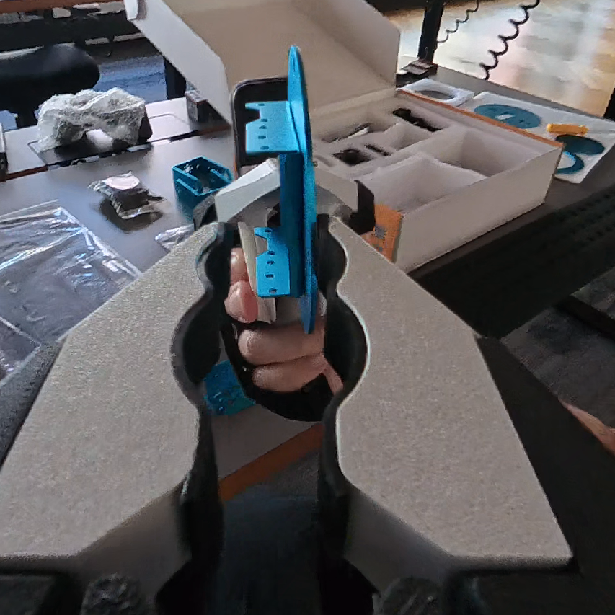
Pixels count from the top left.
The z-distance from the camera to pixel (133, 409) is three inches.
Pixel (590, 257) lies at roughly twenty-seven inches from the camera.
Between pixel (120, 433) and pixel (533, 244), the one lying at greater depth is pixel (533, 244).
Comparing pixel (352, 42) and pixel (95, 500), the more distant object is pixel (352, 42).
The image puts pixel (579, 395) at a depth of sixty-one inches.
